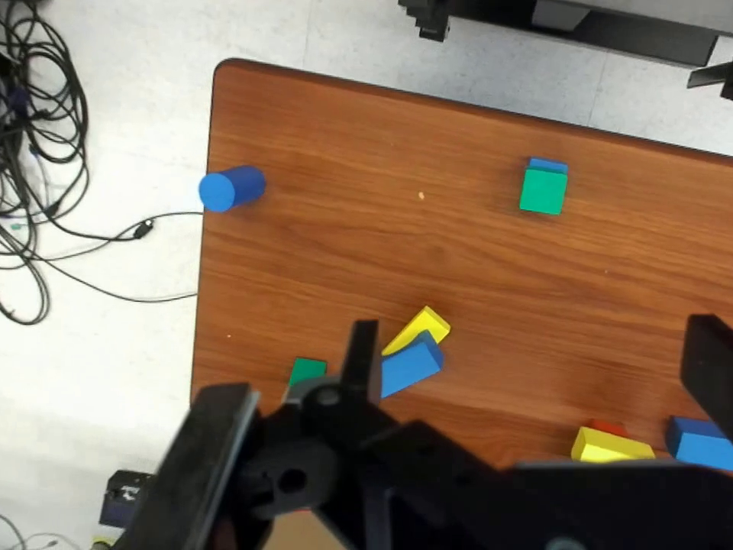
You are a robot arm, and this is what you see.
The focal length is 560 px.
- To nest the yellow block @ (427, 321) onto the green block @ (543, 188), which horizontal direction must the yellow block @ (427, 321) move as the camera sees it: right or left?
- right
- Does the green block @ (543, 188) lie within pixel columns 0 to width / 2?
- no
